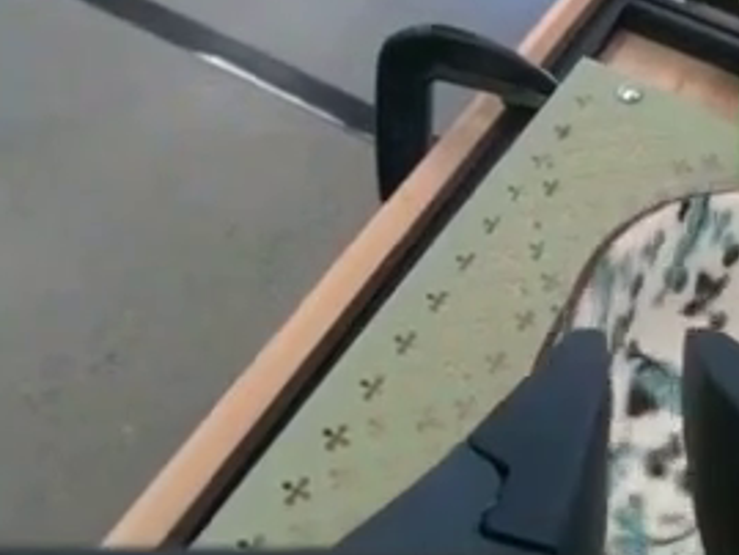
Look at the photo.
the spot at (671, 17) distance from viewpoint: 0.49 metres
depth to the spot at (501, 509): 0.06 metres
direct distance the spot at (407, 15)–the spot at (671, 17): 1.16 metres
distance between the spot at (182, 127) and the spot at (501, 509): 1.43 metres
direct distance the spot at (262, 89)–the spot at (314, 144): 0.15 metres
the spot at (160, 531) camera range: 0.33 metres
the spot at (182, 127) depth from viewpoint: 1.44 metres
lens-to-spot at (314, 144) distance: 1.42 metres
